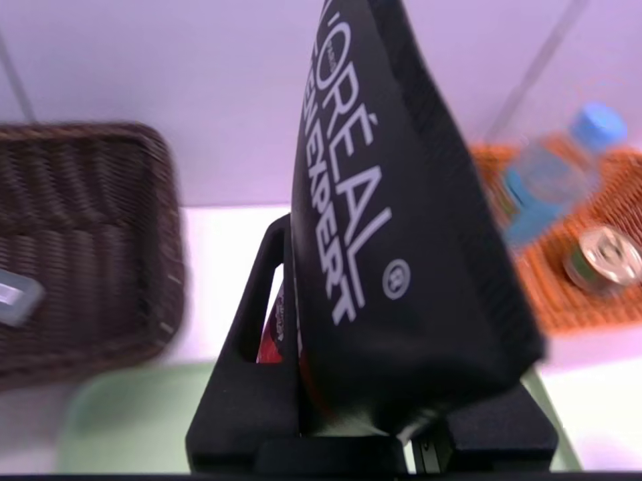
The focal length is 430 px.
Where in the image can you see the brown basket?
[99, 220]

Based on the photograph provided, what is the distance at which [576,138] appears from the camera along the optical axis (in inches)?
13.00

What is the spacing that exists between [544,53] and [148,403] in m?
0.422

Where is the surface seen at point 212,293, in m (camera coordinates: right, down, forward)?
(-0.098, 0.048, 0.388)

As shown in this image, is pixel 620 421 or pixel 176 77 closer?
pixel 176 77

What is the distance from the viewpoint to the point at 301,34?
1.006 feet

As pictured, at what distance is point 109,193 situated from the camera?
36.2cm

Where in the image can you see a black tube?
[393, 220]

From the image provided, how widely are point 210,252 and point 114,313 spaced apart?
103 mm

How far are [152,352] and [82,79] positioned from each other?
0.660ft

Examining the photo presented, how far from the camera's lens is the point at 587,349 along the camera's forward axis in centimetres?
42.9

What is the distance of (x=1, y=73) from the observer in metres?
0.284

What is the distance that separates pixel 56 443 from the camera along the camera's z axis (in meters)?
0.292

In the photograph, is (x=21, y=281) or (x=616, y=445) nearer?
(x=21, y=281)

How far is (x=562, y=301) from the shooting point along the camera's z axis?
0.449 meters

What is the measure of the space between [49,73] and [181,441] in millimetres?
277

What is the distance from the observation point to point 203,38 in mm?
295

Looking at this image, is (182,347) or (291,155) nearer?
(182,347)

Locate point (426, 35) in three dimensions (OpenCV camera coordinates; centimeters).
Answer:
(7.9, -15.5, 32.7)
